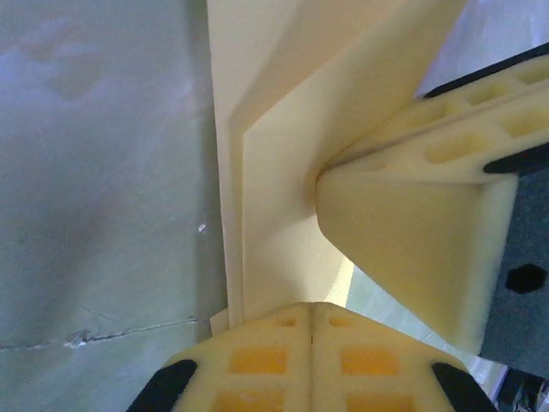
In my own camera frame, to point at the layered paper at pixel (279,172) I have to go up.
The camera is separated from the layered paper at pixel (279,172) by 3.0in.
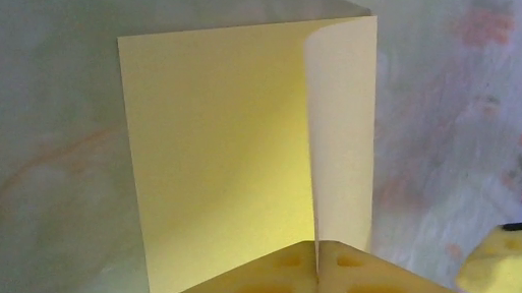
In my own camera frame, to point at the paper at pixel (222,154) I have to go up.
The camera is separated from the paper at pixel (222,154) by 4.2in.
